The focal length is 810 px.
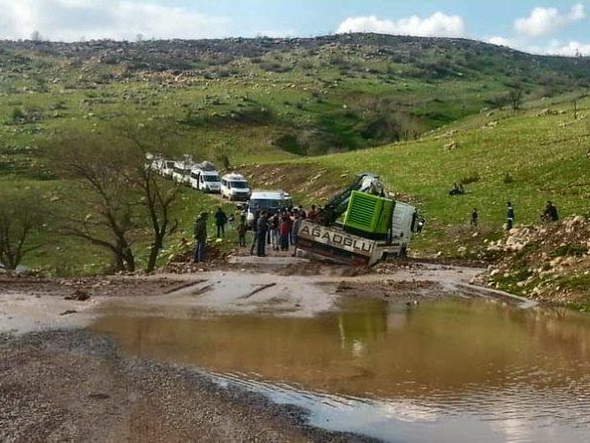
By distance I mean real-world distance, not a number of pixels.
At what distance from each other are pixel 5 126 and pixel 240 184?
3117 cm

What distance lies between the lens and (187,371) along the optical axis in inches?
552

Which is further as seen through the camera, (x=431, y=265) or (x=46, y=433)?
(x=431, y=265)

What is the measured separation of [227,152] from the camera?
79.4m

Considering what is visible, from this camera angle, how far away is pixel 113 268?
38.2 meters

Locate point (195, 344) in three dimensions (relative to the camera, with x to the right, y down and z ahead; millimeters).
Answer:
(-2005, 2486, 16288)

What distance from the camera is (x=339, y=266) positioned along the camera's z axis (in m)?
28.8

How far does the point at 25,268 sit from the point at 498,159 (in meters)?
30.0

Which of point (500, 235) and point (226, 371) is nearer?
point (226, 371)

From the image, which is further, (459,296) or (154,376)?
(459,296)

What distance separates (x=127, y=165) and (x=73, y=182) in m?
13.0

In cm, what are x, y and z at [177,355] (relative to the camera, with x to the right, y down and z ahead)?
(-222, 254, 1529)

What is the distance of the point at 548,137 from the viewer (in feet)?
188

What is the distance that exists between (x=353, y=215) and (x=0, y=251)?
2129 centimetres

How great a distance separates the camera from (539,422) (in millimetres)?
11867

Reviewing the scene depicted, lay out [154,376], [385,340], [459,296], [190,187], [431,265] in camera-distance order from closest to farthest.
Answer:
[154,376] < [385,340] < [459,296] < [431,265] < [190,187]

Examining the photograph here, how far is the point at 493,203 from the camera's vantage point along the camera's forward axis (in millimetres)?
39574

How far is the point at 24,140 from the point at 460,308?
56710 millimetres

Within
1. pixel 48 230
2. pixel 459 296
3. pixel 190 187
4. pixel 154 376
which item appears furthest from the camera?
pixel 190 187

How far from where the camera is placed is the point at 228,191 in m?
57.1

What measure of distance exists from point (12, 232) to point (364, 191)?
21528 mm

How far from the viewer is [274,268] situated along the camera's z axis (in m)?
28.5

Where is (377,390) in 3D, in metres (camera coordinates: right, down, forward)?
(1.36, 2.78, 13.28)
